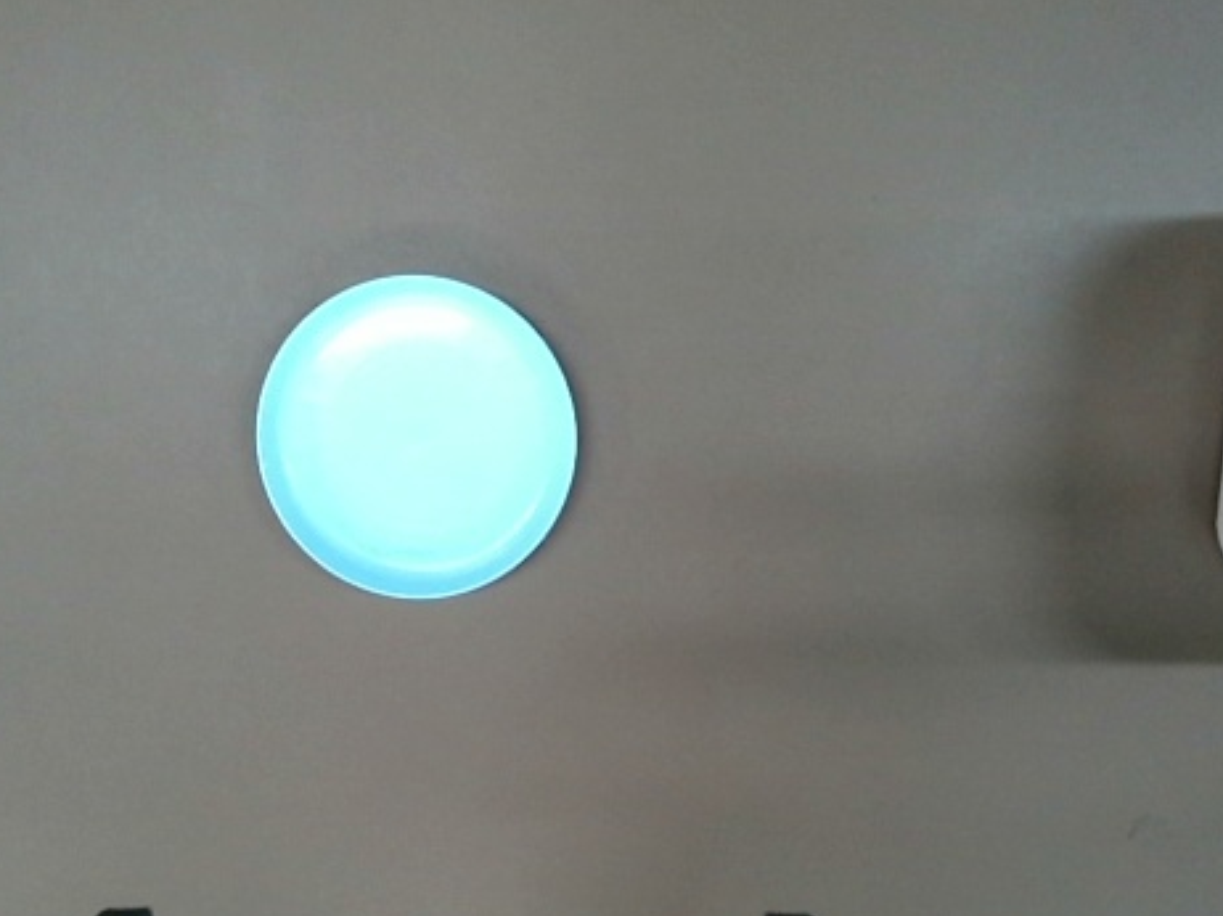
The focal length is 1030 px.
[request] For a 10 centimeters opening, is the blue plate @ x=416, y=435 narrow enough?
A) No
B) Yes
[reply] A) No
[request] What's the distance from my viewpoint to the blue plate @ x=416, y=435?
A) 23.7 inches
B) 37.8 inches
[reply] A) 23.7 inches
